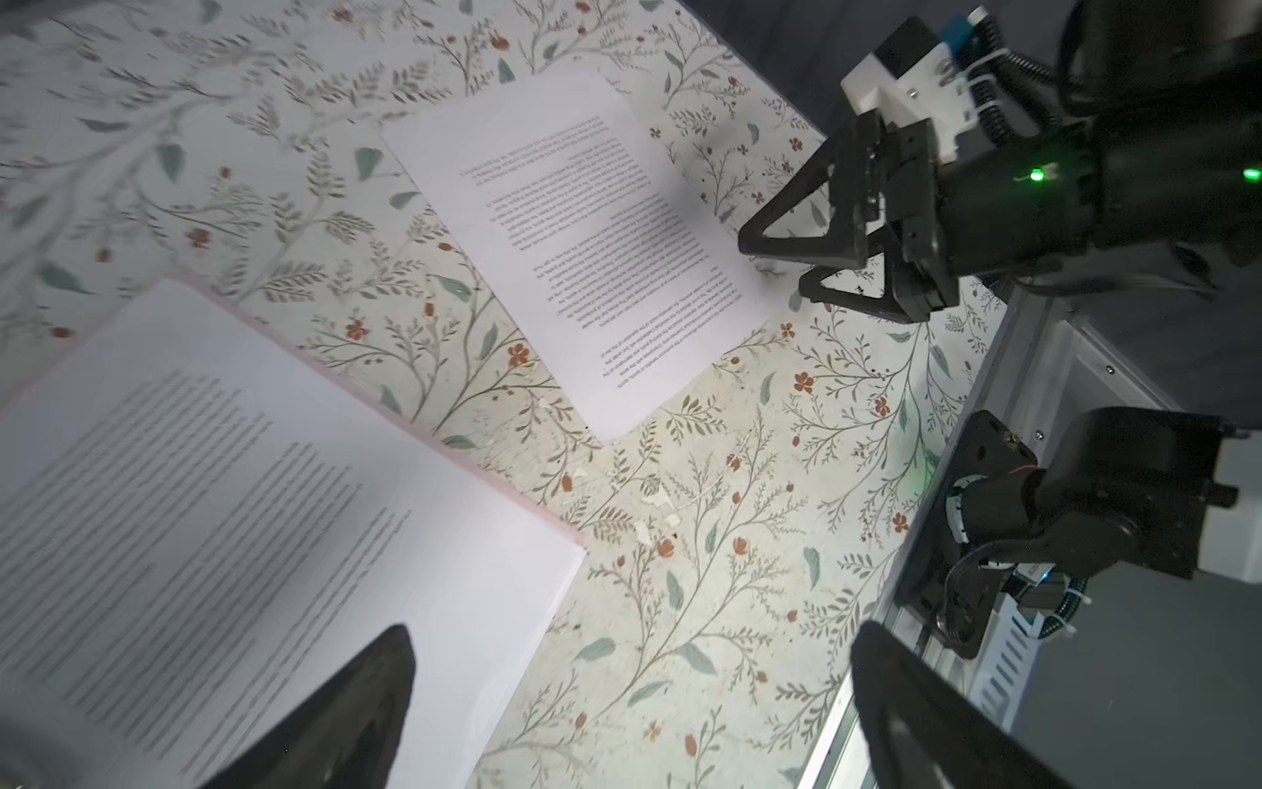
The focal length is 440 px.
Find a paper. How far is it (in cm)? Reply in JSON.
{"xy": [611, 264], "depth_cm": 36.6}
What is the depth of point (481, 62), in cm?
39.7
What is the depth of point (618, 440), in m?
0.321
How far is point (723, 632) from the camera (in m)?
0.299
